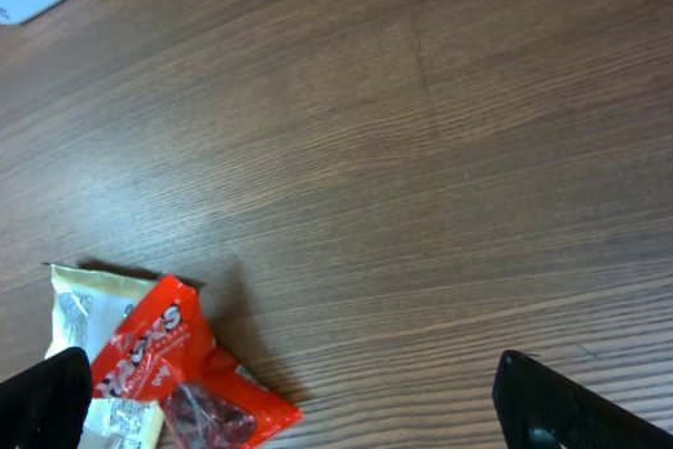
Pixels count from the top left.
If I stand where the camera is, which way do I move my hand to go from the orange pack at 162,364 to the white barcode scanner at 7,3, left or right?
Left.
If the gripper drifted off the white barcode scanner at 7,3 and ended up over the orange pack at 162,364, which way did it drift, left or right?
Right.
Scanning this photo from top to bottom, which do you reach first, the orange pack at 162,364 or the white barcode scanner at 7,3?
The white barcode scanner.
